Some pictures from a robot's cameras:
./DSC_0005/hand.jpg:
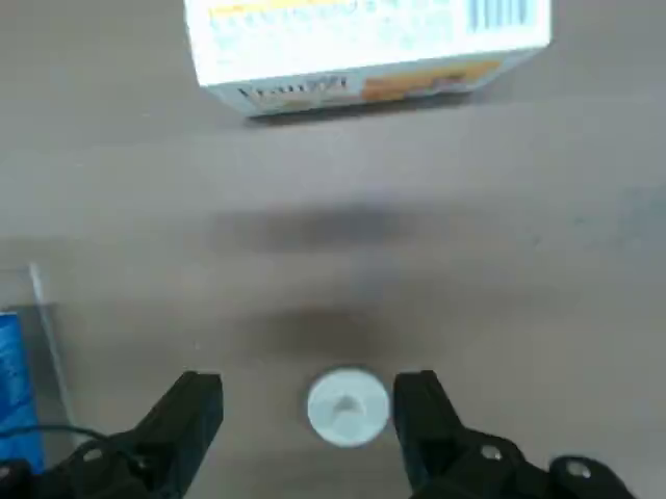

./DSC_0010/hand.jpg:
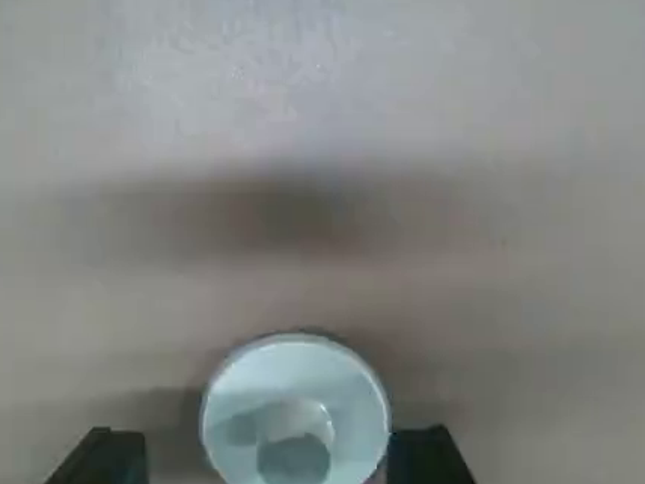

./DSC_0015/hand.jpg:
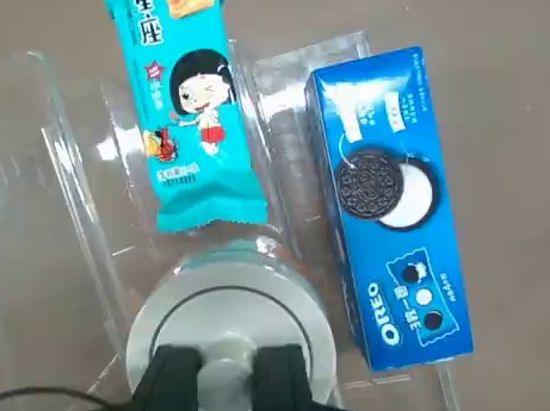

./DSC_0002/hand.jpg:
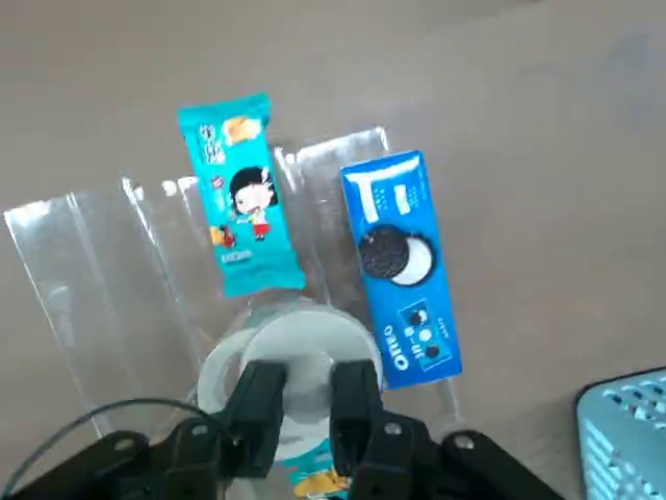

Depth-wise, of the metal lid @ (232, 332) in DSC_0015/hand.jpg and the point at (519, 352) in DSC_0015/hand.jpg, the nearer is the metal lid @ (232, 332) in DSC_0015/hand.jpg.
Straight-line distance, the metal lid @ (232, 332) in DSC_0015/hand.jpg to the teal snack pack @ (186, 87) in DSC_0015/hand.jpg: 11.1cm.
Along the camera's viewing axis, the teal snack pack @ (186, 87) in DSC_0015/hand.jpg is 20.6cm out.
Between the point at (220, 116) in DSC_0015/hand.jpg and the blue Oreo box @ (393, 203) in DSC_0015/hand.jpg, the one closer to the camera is the point at (220, 116) in DSC_0015/hand.jpg.
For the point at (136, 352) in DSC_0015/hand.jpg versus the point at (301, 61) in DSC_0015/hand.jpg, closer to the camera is the point at (136, 352) in DSC_0015/hand.jpg.
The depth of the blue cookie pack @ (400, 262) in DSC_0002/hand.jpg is 29.7cm.
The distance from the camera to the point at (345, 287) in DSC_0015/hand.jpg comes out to 29.5cm.
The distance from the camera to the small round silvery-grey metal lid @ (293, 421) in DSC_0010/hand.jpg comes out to 18.3cm.
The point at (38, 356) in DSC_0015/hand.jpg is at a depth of 33.6cm.
